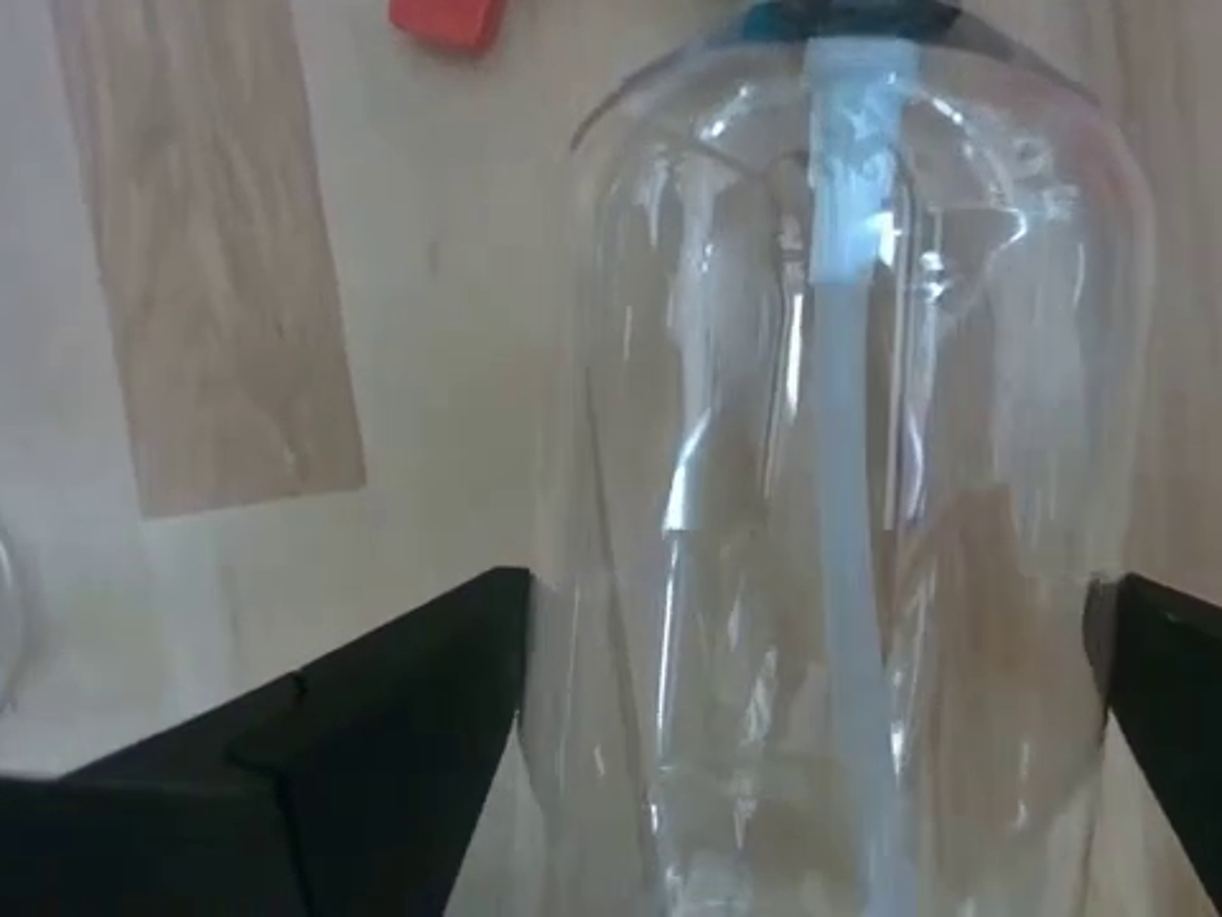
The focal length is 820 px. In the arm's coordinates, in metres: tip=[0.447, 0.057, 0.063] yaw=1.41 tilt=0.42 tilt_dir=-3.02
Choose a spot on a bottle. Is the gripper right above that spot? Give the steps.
Bottle: pixel (798, 469)
Going straight down, the gripper lands at: (808, 588)
Gap right in the image ≈ -0.002 m
Gap up in the image ≈ 0.018 m
Image right, in the arm's axes = (cos(yaw), sin(yaw)) = (cos(1.41), sin(1.41)) = (0.160, 0.987)
Image up, in the arm's axes = (-sin(yaw), cos(yaw)) = (-0.987, 0.160)
Move = gap right * image right + gap up * image up = -0.002 * (0.160, 0.987) + 0.018 * (-0.987, 0.160) = (-0.018, 0.001) m
New position = tip + move = (0.447, 0.057) + (-0.018, 0.001) = (0.429, 0.058) m
Distance to move = sqrt((-0.018)^2 + 0.001^2) = 0.018 m
Lined up (within 0.02 m)? 0.018 < 0.02, so yes
